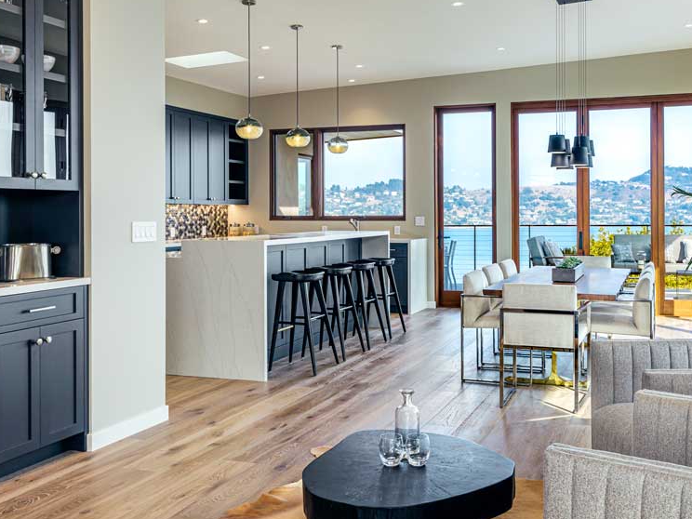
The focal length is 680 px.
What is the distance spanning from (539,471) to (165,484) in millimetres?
1796

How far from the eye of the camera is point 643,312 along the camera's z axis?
4539 mm

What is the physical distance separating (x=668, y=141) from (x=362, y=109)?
160 inches

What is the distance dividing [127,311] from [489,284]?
272 cm

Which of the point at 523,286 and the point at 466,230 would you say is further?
the point at 466,230

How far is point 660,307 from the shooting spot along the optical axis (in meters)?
8.02

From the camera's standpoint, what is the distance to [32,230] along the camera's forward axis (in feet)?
13.1

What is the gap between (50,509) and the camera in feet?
10.2

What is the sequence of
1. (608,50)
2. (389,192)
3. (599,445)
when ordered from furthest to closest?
(389,192), (608,50), (599,445)

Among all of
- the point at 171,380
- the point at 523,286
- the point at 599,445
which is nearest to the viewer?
the point at 599,445

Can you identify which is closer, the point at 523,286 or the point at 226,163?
the point at 523,286

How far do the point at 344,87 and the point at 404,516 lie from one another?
8.05m

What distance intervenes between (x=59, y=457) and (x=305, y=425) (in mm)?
1319

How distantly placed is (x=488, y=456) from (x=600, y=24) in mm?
5451

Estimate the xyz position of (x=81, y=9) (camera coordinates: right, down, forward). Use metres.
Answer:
(-1.43, -1.36, 3.81)

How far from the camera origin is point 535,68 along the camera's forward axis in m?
8.39

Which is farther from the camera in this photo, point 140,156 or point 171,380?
point 171,380

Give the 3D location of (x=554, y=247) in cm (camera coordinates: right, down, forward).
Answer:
(252, -14, 792)

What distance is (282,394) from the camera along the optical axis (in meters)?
4.88

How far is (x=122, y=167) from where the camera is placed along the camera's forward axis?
4.02 m

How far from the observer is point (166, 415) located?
14.4ft

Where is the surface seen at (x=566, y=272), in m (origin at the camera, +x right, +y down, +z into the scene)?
(1.64, 0.10, 4.89)

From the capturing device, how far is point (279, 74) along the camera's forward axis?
28.7 feet
